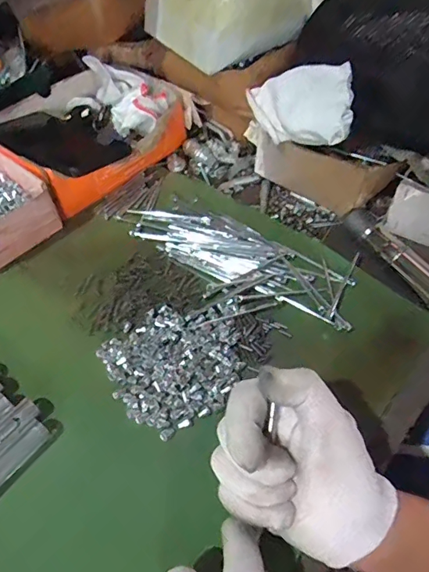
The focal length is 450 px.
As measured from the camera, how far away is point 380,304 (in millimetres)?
418

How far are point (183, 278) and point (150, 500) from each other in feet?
0.63

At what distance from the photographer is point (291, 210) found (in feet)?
1.61

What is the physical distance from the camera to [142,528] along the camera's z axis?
0.37m

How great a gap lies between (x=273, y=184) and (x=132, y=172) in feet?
0.51

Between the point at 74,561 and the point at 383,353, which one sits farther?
the point at 383,353

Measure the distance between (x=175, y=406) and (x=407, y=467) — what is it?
1.195 ft

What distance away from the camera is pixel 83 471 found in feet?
1.22

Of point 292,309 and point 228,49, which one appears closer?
point 292,309

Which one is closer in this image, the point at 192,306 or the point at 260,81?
the point at 192,306

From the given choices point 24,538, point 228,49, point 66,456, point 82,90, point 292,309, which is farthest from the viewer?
point 82,90

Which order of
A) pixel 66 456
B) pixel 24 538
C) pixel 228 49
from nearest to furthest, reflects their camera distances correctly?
1. pixel 24 538
2. pixel 66 456
3. pixel 228 49

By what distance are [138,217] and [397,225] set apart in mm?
266

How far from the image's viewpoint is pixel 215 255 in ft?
1.45

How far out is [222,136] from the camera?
54.3cm

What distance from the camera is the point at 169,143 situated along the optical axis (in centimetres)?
52.0

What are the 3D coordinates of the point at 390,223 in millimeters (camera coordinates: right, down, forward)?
(181, -64, 466)

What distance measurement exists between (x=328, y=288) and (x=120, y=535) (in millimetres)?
270

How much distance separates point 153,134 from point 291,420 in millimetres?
346

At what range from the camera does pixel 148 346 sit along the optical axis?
1.248ft

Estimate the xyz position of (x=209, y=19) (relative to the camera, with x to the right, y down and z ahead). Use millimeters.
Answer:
(-5, -255, 436)

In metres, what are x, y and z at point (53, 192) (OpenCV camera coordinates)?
(-0.159, -0.092, 0.449)

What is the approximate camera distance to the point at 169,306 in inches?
15.97
